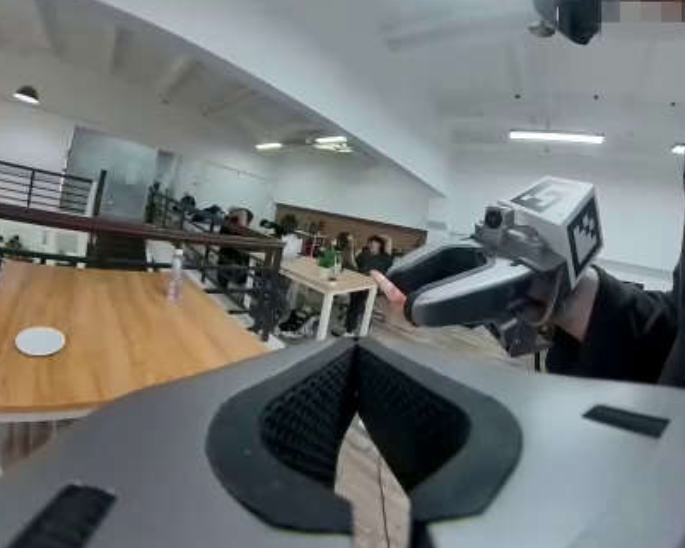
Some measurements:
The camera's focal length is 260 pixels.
What is the distance between the camera and the spot at (169,4)? Give it in m. Answer: Approx. 0.78 m.
Please report the distance between the lens and the spot at (250,180). Give it in m. Answer: Approx. 5.87 m.
The spot at (190,98) — depth? Give it in m. Answer: Approx. 4.41 m.
Distance from camera to the spot at (132,75): does it exceed 7 m? Answer: No.
The spot at (298,103) is how far from the camera? Give it in m. Answer: Approx. 1.64 m.
Let me know the depth of the spot at (217,195). Give it in m. Answer: Approx. 5.73 m.
The spot at (250,180) and the spot at (132,75): distance? Give it in m. Answer: Approx. 3.55 m.
how far away is the spot at (344,309) from the camera in this shot
Give it in m. Answer: Approx. 3.52 m.
